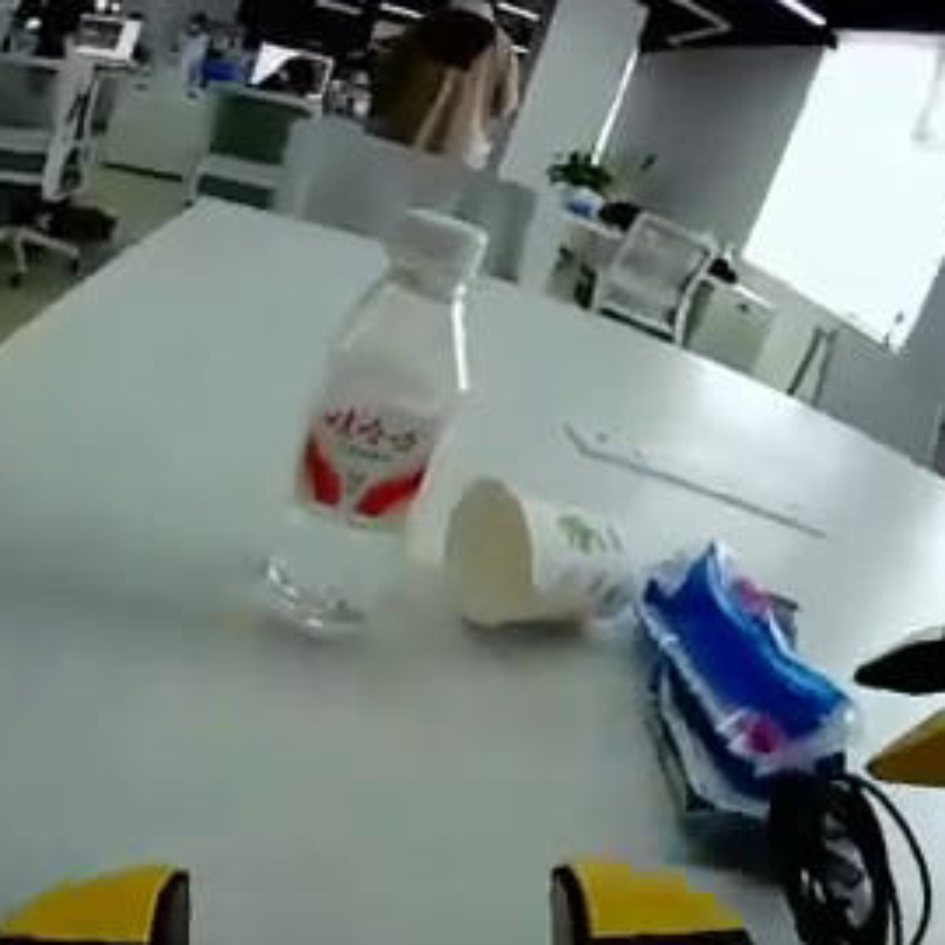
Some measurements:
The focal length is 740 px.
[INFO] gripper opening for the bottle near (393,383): 1.8 inches
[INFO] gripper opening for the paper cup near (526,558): 2.1 inches
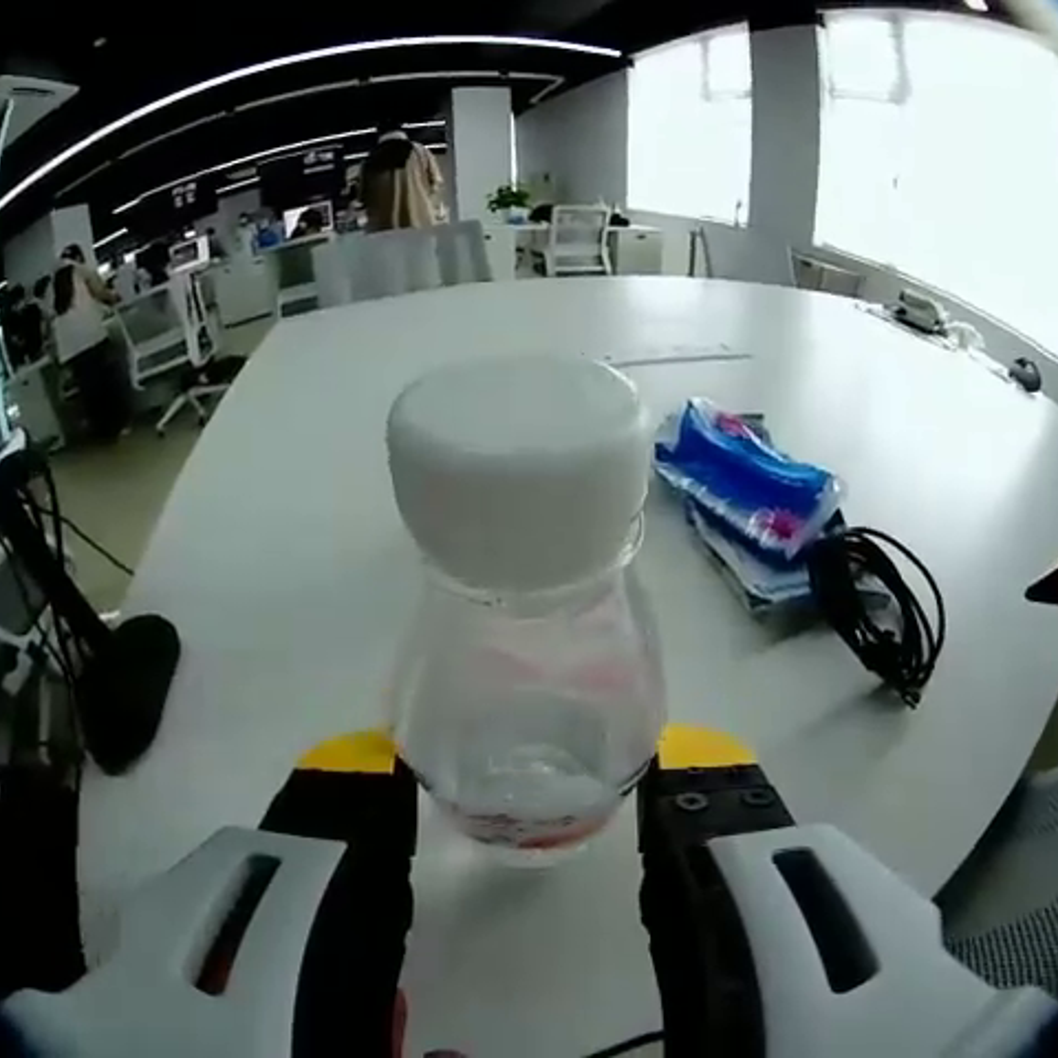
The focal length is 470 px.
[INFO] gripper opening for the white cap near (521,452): 1.2 inches
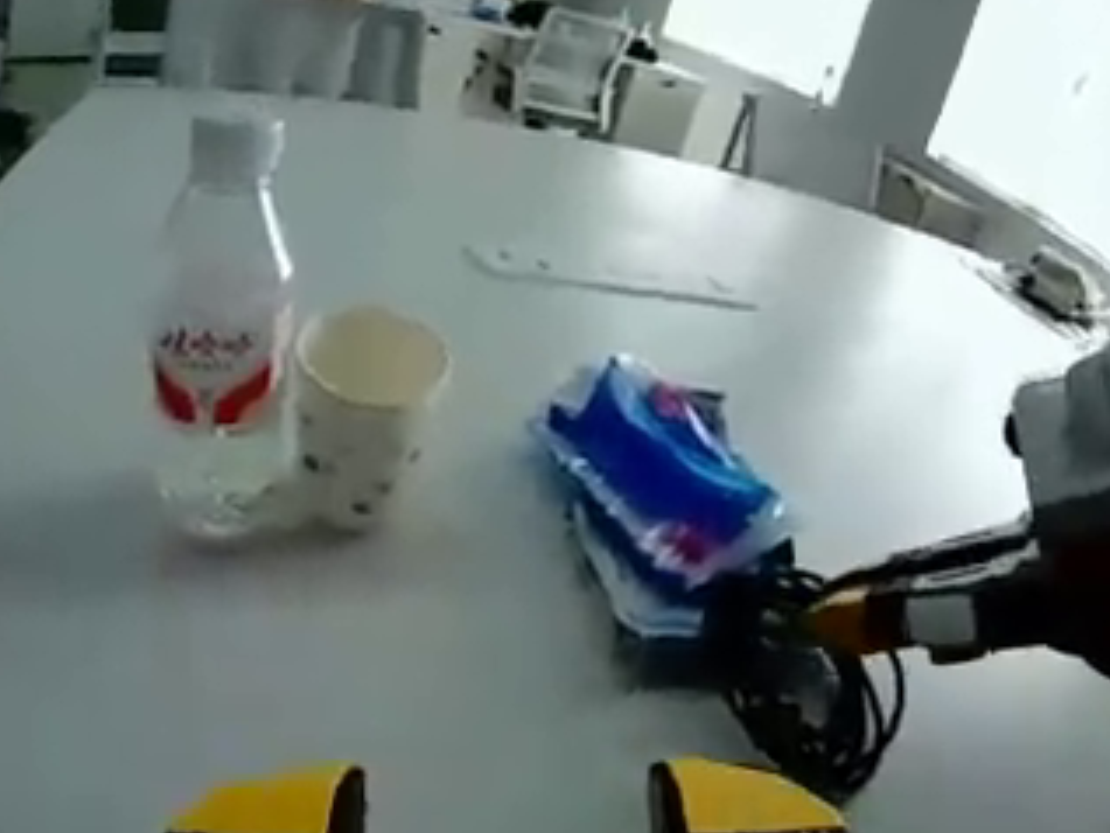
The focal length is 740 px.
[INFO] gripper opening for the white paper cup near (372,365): 2.0 inches
